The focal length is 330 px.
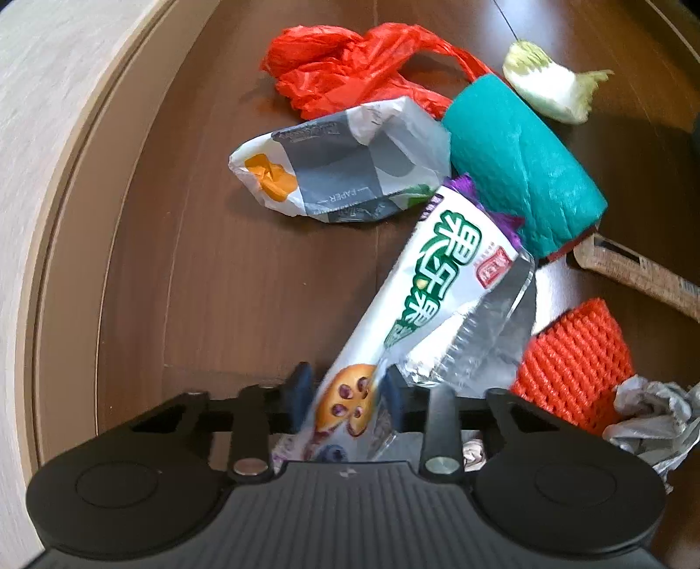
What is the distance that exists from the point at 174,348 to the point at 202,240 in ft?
0.245

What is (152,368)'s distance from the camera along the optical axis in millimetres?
190

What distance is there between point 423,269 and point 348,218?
0.225 ft

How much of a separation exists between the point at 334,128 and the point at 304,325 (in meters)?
0.110

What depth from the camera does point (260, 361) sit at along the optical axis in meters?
0.185

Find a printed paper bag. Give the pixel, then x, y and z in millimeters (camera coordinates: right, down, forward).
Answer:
[336,166], at (-11, -64, 172)

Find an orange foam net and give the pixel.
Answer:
[577,363]

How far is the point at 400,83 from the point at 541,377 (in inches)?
7.83

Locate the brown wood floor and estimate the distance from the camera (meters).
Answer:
(219,284), 0.198 meters

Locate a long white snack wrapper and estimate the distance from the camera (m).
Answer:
(437,272), 0.132 m

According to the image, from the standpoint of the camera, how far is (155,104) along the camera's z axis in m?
0.246

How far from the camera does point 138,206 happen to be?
0.219m

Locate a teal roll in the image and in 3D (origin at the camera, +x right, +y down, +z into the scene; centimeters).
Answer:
[521,166], at (9.4, -6.8, 16.4)

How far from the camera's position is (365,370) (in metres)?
0.120

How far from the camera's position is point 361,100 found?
18.7cm

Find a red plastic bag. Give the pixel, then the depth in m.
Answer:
(350, 65), 0.188 m

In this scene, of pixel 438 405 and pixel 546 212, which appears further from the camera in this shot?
pixel 546 212

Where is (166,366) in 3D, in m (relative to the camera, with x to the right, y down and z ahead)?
(-0.128, 0.055, 0.189)

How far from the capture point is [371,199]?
0.176 m

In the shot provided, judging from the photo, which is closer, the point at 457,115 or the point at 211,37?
the point at 457,115

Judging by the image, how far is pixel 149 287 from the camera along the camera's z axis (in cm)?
20.3

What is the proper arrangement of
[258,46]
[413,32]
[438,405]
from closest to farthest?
[438,405]
[413,32]
[258,46]

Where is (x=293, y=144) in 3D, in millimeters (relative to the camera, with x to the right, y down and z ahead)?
(-34, -76, 166)
